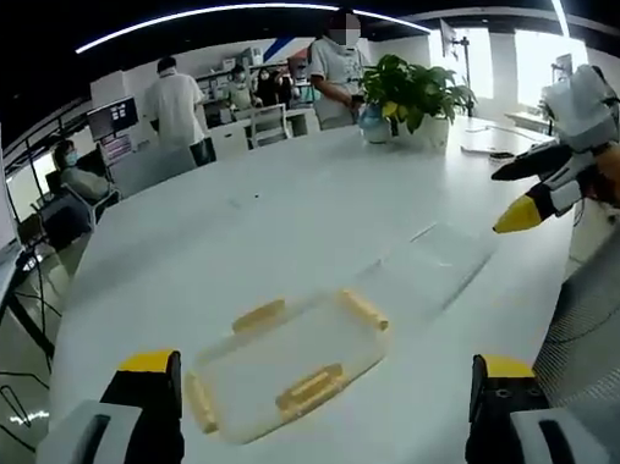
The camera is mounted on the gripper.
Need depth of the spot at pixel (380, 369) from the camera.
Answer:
20 centimetres.
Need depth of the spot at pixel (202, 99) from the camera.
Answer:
229 centimetres.
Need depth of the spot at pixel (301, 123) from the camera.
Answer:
320 centimetres.
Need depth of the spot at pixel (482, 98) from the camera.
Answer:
365 centimetres.
